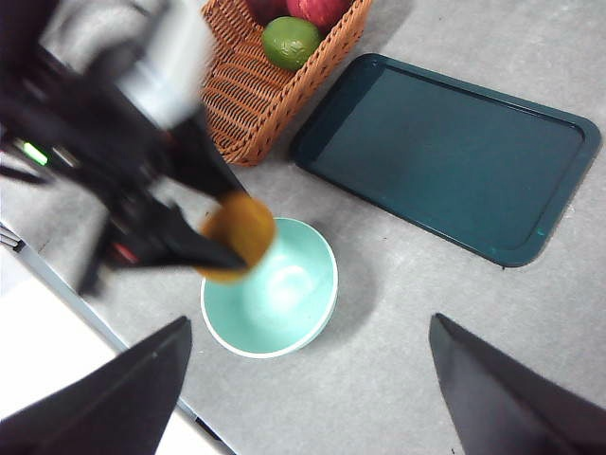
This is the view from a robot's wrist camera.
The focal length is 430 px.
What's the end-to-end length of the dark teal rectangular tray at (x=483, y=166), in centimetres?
26.7 cm.
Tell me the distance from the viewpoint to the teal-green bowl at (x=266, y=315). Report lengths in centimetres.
40.0 cm.
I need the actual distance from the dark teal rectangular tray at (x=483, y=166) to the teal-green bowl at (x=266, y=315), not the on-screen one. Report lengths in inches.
9.7 in.
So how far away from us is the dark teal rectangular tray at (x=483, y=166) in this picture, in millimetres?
402 mm.
